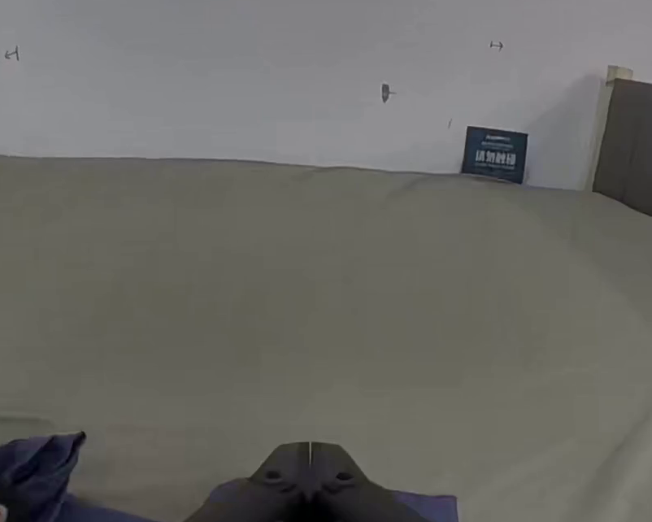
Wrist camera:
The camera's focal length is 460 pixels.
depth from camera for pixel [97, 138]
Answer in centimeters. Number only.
104.6
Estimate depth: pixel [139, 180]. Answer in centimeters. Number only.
83.5
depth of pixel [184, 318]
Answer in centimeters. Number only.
42.6
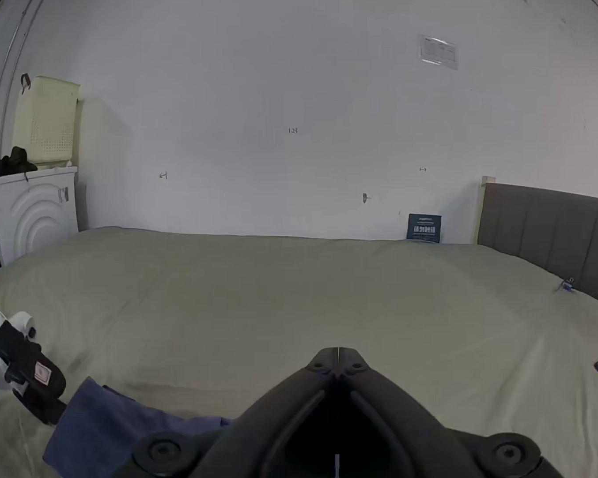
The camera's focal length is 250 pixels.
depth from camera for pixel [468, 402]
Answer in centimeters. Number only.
22.6
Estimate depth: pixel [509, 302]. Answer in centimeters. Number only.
42.9
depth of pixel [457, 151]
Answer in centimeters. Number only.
98.8
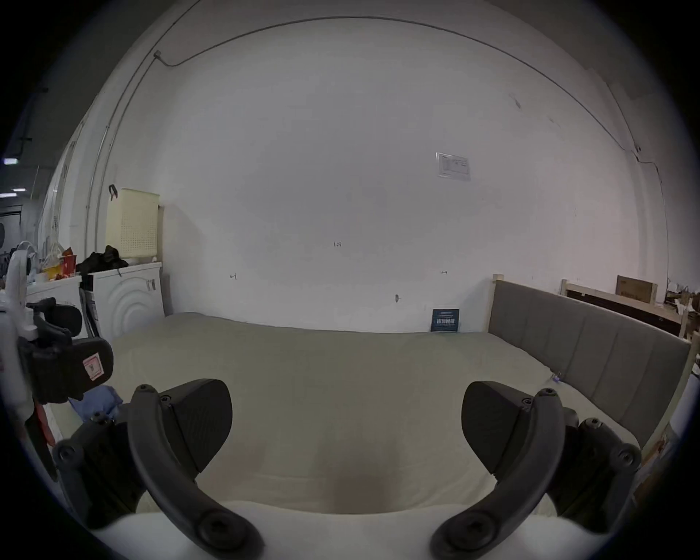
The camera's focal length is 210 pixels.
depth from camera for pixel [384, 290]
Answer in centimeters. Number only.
111.0
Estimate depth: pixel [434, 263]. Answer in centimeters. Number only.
108.4
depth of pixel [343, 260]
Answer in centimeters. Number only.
109.4
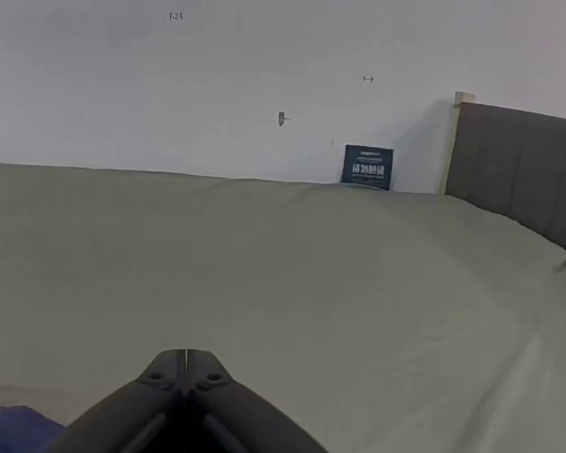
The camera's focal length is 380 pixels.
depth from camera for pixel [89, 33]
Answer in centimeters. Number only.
88.3
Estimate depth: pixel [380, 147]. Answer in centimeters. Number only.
120.4
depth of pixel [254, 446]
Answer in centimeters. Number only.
6.8
